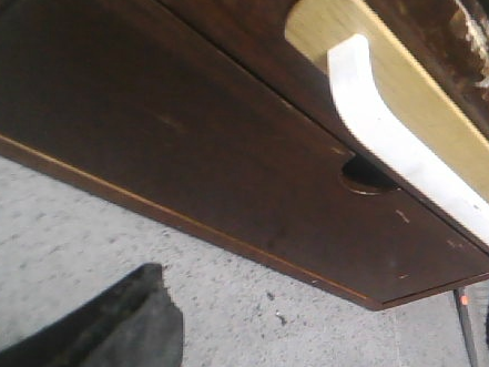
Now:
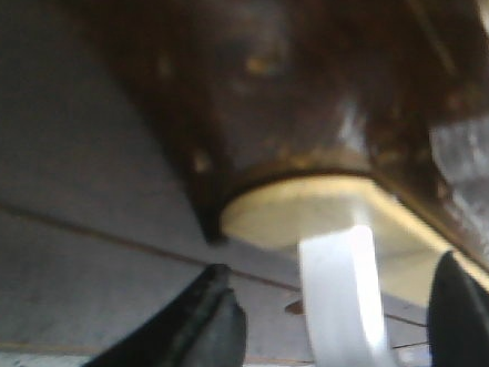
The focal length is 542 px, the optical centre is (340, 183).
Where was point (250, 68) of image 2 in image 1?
out of view
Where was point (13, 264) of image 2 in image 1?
[181, 64]
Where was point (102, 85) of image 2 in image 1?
out of view
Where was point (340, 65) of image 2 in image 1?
out of view
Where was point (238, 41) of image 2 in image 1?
out of view
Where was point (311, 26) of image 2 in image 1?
out of view
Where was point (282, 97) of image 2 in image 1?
out of view
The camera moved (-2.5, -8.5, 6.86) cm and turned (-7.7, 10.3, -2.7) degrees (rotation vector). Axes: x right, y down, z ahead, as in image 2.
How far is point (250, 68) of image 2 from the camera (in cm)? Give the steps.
Same point in image 1: out of view, so can't triangulate
Depth ≈ 7.1 cm
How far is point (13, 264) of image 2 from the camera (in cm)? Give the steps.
Same point in image 1: (181, 64)
Lens distortion: small
With the camera's turn undone = (181, 64) rotated by (7.7, -10.3, 2.7) degrees = (67, -38)
Disparity in y = -38 − 264 = -302 px
Pixels from centre = -38 − 183 = -221 px
Depth = (focal length × move down − pixels from centre × move ahead) ÷ disparity = (542 × (-8.5) − (-221) × 6.86) ÷ (-302) = (-4607 − (-1516.06)) ÷ (-302) = -3090.94 ÷ (-302) = 10.2 cm
